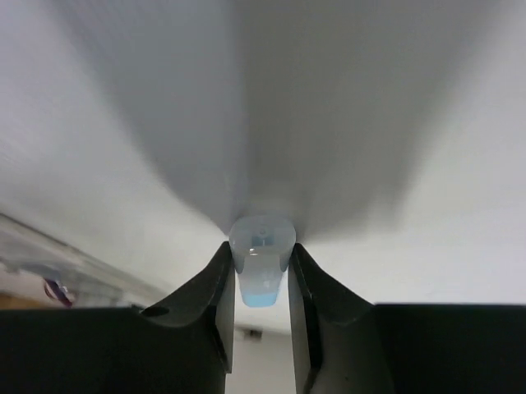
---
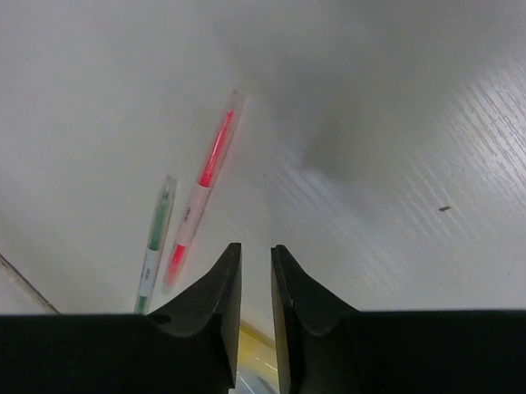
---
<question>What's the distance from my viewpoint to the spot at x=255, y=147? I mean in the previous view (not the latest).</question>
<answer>8.7 cm</answer>
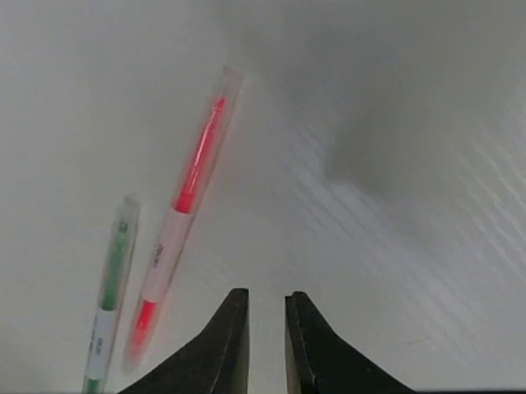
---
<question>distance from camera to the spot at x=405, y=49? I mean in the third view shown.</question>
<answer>15.5 cm</answer>
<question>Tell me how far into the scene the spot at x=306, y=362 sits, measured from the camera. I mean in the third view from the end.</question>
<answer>7.8 cm</answer>
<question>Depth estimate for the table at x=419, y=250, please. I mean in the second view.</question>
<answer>17.6 cm</answer>
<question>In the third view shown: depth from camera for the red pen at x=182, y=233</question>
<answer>20.6 cm</answer>
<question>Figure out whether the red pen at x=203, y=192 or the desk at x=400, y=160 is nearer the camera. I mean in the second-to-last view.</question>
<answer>The desk</answer>
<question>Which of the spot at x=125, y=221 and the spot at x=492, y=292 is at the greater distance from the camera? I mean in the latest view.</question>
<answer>The spot at x=125, y=221</answer>
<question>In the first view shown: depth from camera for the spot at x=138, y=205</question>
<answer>13.8 cm</answer>
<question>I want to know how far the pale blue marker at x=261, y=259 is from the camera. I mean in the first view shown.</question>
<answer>11.6 cm</answer>
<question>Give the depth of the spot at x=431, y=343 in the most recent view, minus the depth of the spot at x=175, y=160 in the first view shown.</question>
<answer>9.0 cm</answer>
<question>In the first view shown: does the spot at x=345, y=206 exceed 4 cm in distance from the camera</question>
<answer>Yes</answer>
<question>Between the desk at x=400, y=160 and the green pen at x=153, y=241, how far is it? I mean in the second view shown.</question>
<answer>16.4 cm</answer>
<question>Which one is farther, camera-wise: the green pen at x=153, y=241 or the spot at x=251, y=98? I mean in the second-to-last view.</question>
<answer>The green pen at x=153, y=241</answer>
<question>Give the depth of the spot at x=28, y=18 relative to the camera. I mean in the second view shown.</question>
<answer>20.7 cm</answer>
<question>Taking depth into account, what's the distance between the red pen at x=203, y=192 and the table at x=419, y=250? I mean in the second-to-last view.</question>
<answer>11.9 cm</answer>
